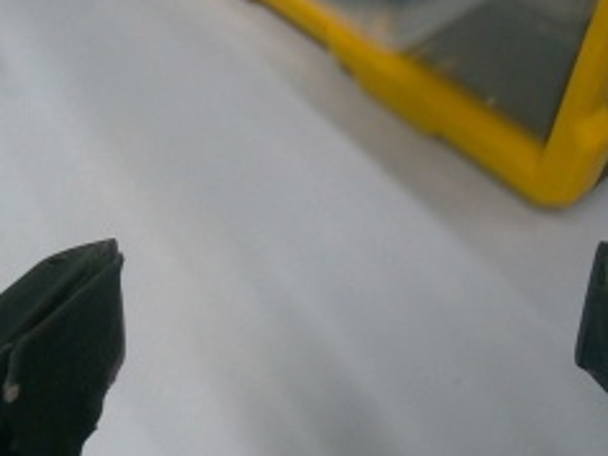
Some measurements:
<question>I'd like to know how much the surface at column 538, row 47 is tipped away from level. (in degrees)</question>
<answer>88°</answer>
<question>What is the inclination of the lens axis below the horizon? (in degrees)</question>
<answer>53°</answer>
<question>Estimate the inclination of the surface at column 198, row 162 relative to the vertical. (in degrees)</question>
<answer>90°</answer>
